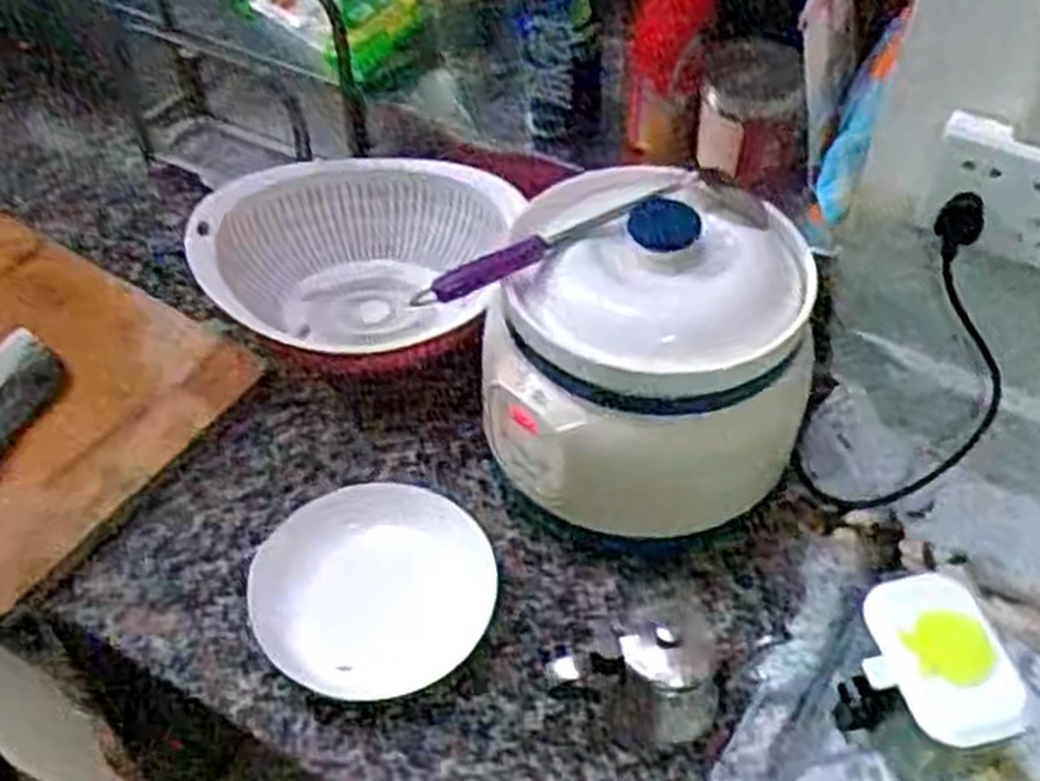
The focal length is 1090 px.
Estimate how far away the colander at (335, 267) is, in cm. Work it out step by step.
Edges: (183, 239), (507, 239)
Actual size ≈ 28.6 cm
Apparent size = 507 - 183 = 324 px
Depth = focal length × actual size / apparent size = 1090 × 28.6 / 324 = 96.2 cm
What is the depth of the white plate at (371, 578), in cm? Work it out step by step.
Edges: (246, 591), (498, 591)
Actual size ≈ 18.1 cm
Apparent size = 498 - 246 = 252 px
Depth = focal length × actual size / apparent size = 1090 × 18.1 / 252 = 78.3 cm
